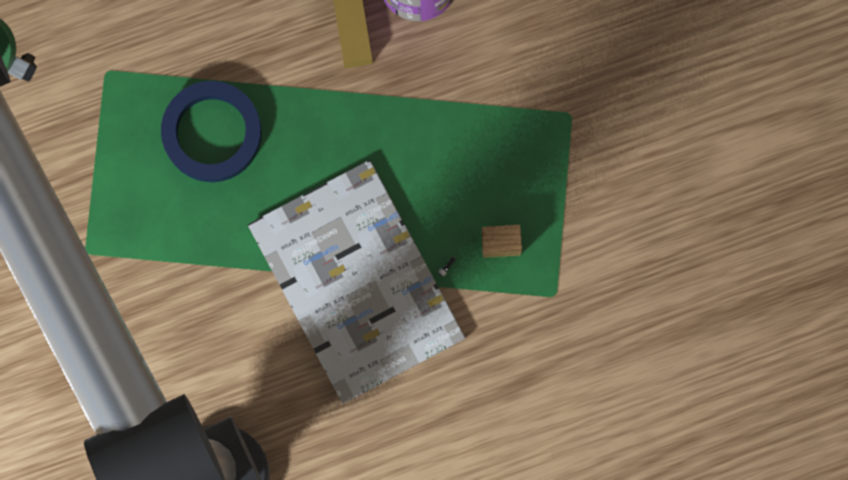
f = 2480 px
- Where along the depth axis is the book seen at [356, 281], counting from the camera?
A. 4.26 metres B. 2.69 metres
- B. 2.69 metres
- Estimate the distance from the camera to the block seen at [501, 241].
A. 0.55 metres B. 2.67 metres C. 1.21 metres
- B. 2.67 metres
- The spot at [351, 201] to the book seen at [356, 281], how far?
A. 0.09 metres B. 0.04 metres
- A. 0.09 metres
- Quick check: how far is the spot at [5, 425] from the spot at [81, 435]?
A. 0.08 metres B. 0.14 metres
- A. 0.08 metres
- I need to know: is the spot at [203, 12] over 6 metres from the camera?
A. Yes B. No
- B. No
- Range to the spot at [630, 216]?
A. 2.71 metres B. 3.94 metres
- A. 2.71 metres
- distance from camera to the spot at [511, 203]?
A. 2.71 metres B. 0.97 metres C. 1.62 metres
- A. 2.71 metres
